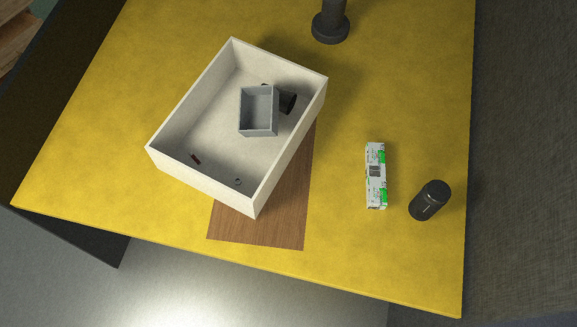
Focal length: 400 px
Prompt: Let me check the distance from point <303, 175> to point <157, 80>. Give it in centimetres. No need to be exact.
Response: About 53 centimeters

Prompt: Give the depth of point <157, 80> relative to the camera. Give it in centimetres. No need to be exact.
Response: About 118 centimeters

Prompt: Length of the straight line joining the jar at <429, 200> and the box at <375, 176>? Give it in centimetres. No need to be exact.
Response: About 16 centimeters

Prompt: At what distance from the camera does point <228, 178> appear? Give it in centimetres. No need to be exact.
Response: About 104 centimeters

Prompt: Camera distance of the box at <375, 176>? Give it in centimetres. No need to be exact.
Response: About 101 centimeters

